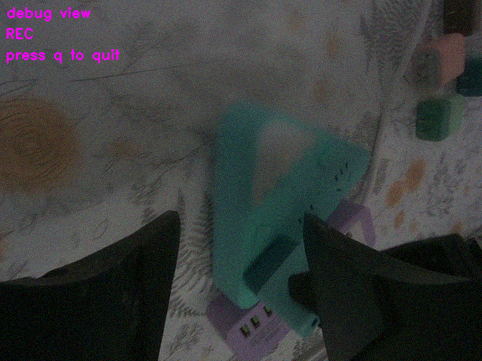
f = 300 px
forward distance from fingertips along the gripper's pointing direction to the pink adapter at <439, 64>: 7 inches
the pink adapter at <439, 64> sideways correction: right: 7 inches
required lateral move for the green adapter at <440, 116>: right
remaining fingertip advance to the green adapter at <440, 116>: 6 inches
